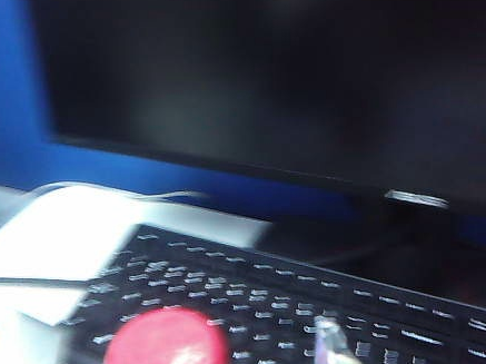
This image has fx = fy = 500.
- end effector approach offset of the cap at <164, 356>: 3 centimetres
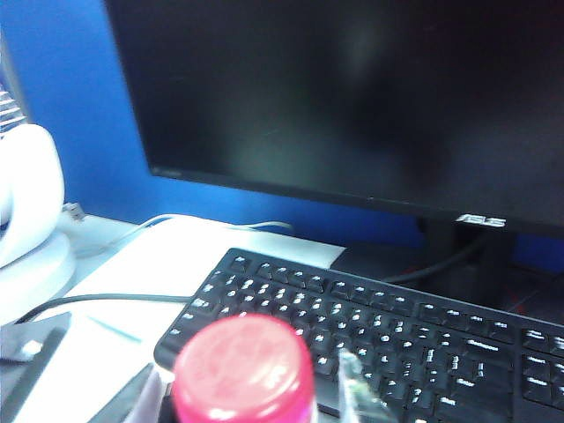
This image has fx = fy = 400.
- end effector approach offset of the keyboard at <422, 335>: 18 centimetres
